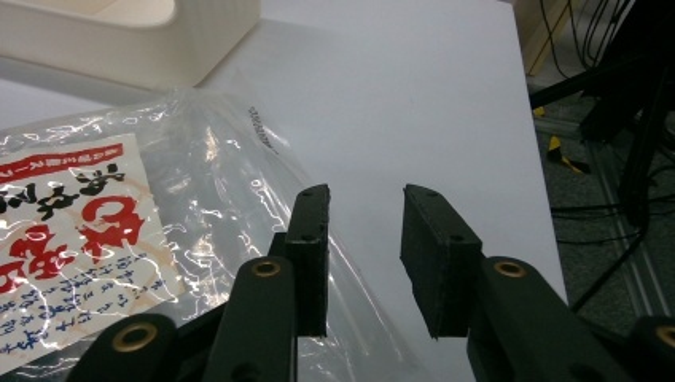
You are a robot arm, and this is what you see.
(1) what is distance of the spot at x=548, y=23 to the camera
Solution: 1234 mm.
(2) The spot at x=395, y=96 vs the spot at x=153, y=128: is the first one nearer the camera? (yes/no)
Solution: No.
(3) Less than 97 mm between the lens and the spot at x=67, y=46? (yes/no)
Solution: No.
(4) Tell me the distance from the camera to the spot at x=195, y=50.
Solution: 209 mm.
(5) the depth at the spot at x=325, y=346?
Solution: 134 mm.
